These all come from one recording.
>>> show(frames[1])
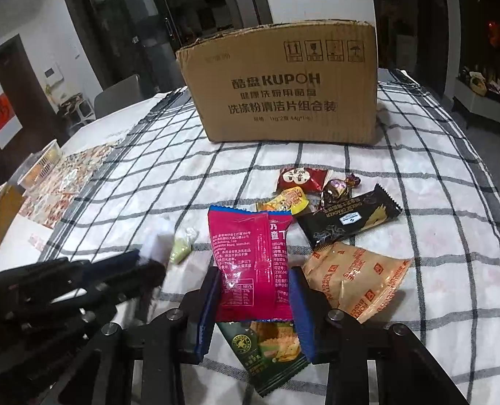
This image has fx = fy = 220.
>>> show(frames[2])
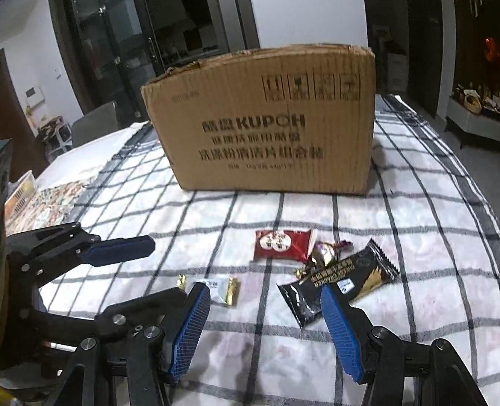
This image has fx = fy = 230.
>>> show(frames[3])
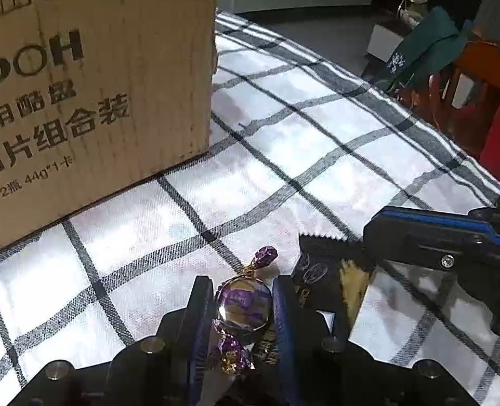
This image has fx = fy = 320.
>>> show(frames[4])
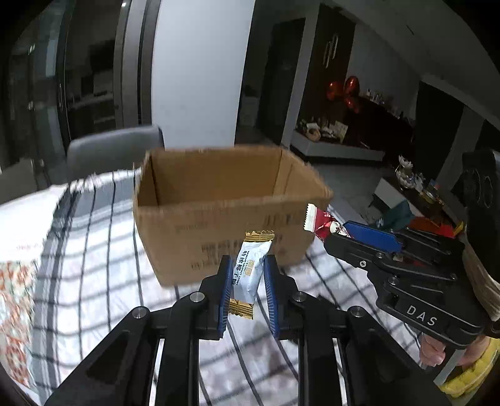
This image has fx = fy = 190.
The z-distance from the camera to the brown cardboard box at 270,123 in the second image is 20.7 centimetres.
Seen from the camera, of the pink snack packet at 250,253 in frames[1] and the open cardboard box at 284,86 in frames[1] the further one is the open cardboard box.
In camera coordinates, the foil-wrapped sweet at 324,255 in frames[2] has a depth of 17.8 centimetres.
